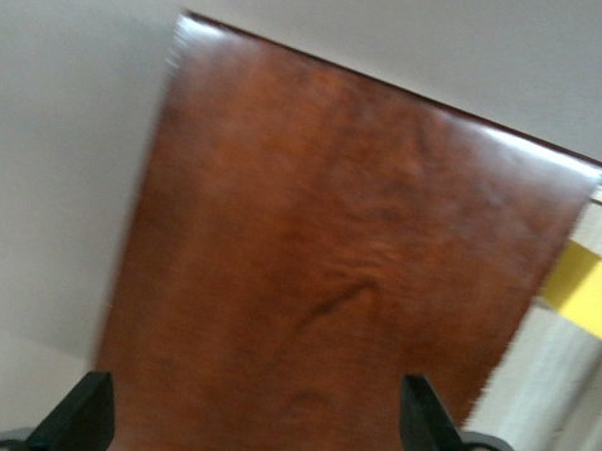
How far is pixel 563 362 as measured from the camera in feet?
1.379

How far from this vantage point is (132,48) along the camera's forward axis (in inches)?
18.92

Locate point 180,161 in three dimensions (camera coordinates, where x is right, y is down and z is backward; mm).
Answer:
(-73, -39, -294)

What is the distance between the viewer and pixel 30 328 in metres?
0.573

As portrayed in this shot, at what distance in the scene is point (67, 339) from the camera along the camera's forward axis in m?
0.575

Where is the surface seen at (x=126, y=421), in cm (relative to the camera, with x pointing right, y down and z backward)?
(-12.5, 14.0, -34.8)

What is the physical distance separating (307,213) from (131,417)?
0.646 ft

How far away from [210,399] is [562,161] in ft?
0.889

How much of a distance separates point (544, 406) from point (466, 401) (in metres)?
0.151

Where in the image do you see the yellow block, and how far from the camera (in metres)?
[595, 294], 0.352 metres

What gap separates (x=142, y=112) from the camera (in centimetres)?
49.8

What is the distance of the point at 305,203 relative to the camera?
29.8cm

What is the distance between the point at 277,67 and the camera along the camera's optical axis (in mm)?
277

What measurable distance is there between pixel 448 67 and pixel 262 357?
0.327 m

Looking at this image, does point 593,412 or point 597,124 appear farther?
point 597,124

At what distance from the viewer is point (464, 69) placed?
47.0 cm

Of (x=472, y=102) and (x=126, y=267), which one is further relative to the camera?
(x=472, y=102)

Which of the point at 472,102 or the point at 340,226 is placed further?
the point at 472,102
